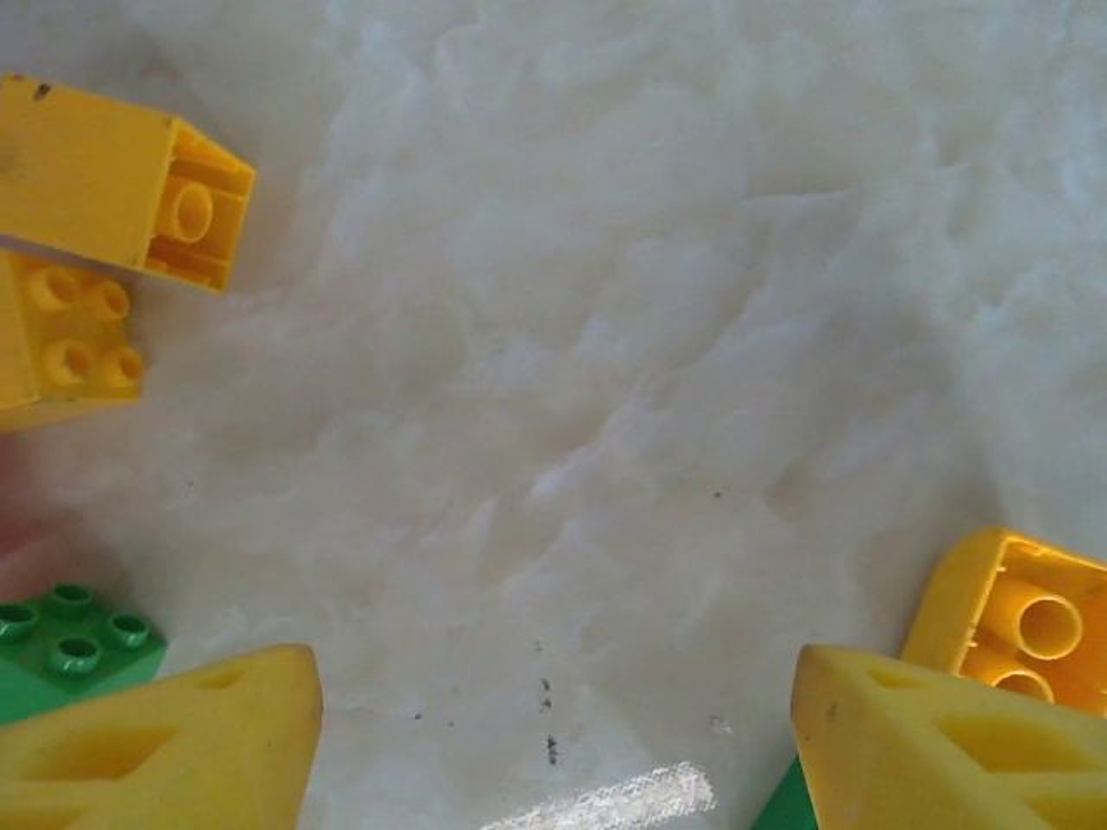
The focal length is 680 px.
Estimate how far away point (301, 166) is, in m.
0.164
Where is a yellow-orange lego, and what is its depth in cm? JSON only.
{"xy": [1012, 612], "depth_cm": 13.5}
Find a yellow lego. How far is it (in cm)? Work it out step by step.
Position in the image: (109, 182)
Edge pixels: (93, 260), (134, 106)
Apparent size = √((134 - 93)² + (260 - 106)²) = 159 px
Physical size ≈ 3.2 cm
Depth = focal length × physical size / apparent size = 680 × 3.2 / 159 = 13.7 cm
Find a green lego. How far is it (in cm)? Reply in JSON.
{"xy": [71, 649], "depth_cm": 14.8}
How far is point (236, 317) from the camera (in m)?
0.166
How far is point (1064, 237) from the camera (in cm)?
15.4
